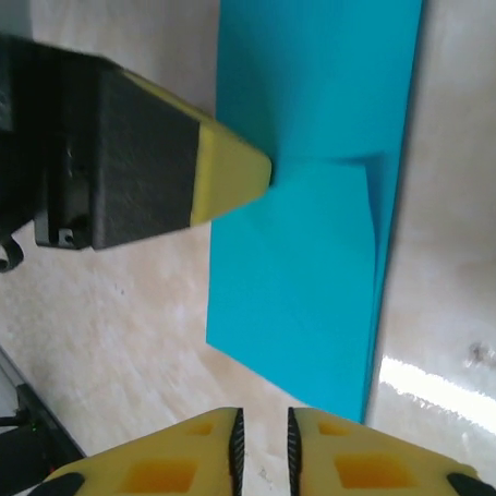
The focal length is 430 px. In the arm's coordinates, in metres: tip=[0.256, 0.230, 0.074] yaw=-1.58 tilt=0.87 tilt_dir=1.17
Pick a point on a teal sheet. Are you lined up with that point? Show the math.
Teal sheet: at (315, 71)
Going straight down, the gripper lands at: (419, 353)
Error right in the picture ~ -0.043 m
Error up in the picture ~ 0.095 m
Picture right, in the arm's axes = (cos(yaw), sin(yaw)) = (cos(-1.58), sin(-1.58)) = (-0.009, -1.000)
Picture up, in the arm's axes = (-sin(yaw), cos(yaw)) = (1.000, -0.009)
Move = error right * picture right + error up * picture up = -0.043 * (-0.009, -1.000) + 0.095 * (1.000, -0.009) = (0.095, 0.042) m
New position = tip + move = (0.256, 0.230) + (0.095, 0.042) = (0.351, 0.272) m
Length of the move = sqrt(0.095**2 + 0.042**2) = 0.104 m
Lined up (within 0.02 m)? 0.104 >= 0.02, so no
